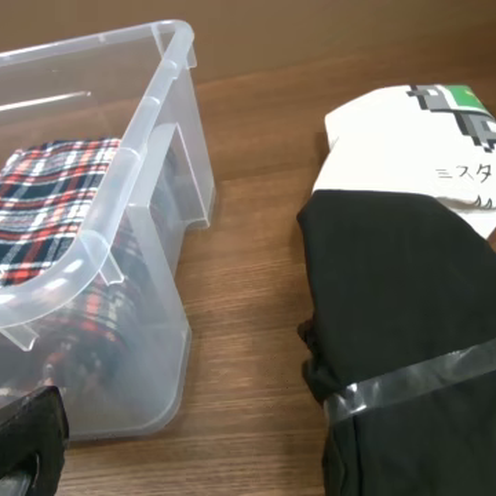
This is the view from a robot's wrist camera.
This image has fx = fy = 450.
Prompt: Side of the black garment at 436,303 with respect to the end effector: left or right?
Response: Right.

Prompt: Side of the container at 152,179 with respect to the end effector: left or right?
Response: Left.

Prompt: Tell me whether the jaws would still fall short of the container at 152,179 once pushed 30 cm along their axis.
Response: No.

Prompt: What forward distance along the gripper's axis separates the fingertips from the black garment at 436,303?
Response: I'd say 105 mm.

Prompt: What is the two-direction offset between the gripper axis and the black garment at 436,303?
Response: It's 66 mm right and 38 mm down.

